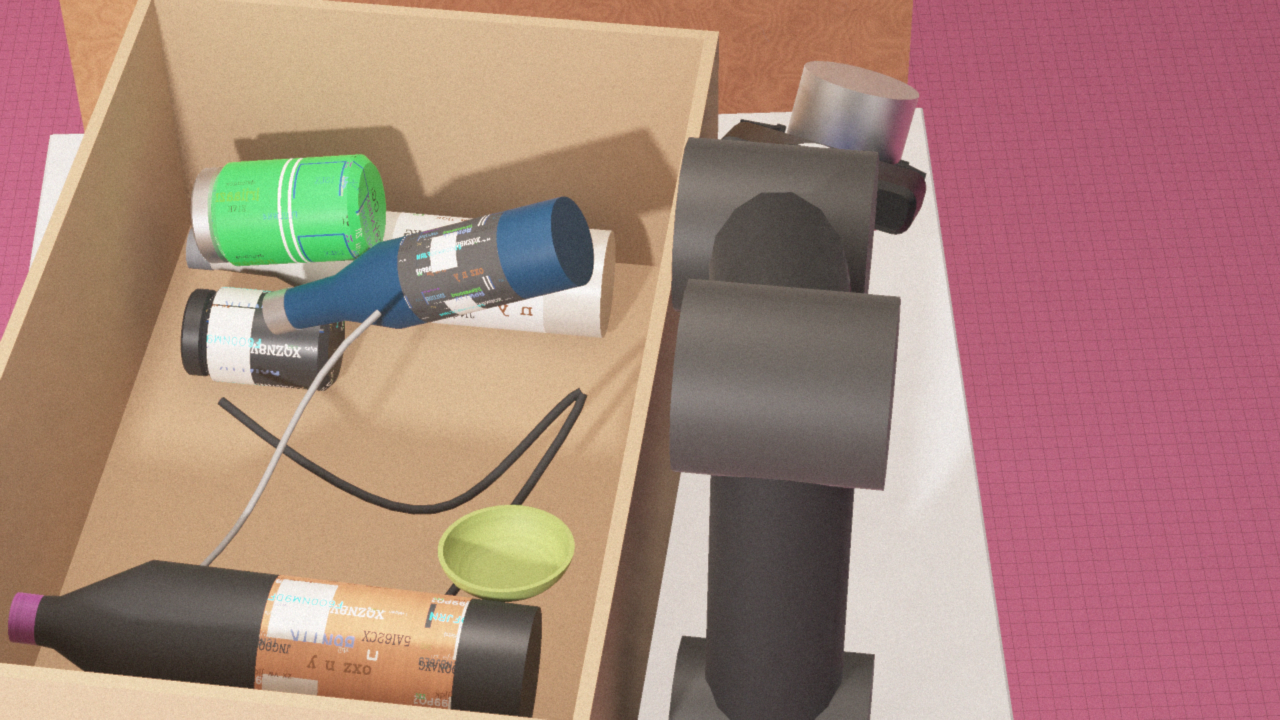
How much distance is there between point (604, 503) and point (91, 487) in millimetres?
346

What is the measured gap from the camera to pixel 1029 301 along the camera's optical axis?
3.05 metres

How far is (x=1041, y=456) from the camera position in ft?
9.52

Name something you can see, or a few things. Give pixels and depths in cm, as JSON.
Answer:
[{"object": "bottle", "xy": [293, 637], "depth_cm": 175.1}]

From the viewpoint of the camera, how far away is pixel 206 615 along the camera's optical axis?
175.7cm

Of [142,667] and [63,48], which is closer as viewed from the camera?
[142,667]

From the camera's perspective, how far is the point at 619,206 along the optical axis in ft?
7.10

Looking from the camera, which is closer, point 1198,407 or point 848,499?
point 848,499

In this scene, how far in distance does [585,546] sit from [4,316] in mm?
1211

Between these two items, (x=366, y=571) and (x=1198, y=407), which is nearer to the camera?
(x=366, y=571)

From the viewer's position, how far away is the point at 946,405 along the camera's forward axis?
2106 mm

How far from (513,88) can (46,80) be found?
1.34 metres

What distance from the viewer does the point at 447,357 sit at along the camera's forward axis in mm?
2140

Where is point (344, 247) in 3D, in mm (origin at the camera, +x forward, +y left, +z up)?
(2064, 201, 77)

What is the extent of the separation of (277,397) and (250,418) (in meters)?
0.11

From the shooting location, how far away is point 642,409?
1.80 m

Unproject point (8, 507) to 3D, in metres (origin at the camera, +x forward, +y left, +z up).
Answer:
(1.867, 0.389, -0.091)

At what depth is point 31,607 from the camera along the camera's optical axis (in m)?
1.79
